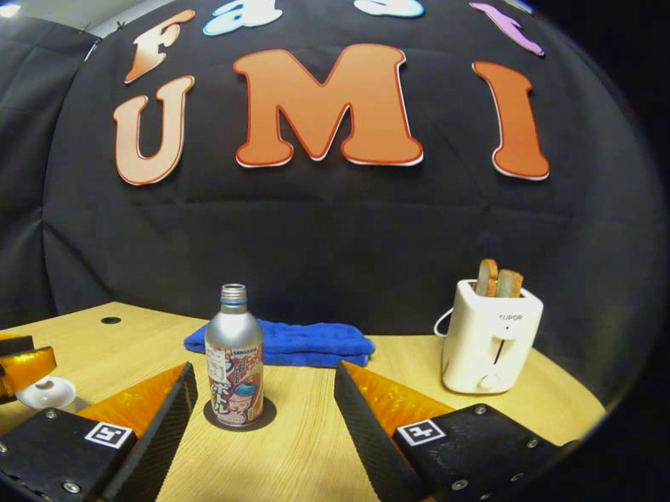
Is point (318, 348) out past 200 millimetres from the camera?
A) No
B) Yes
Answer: B)
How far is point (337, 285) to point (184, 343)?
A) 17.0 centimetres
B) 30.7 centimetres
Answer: B)
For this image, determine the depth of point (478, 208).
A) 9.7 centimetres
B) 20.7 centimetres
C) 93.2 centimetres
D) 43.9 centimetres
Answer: D)
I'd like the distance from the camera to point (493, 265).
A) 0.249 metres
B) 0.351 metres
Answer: B)
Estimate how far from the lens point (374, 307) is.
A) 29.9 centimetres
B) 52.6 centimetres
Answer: B)
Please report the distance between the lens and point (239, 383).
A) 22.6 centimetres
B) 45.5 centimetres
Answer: A)
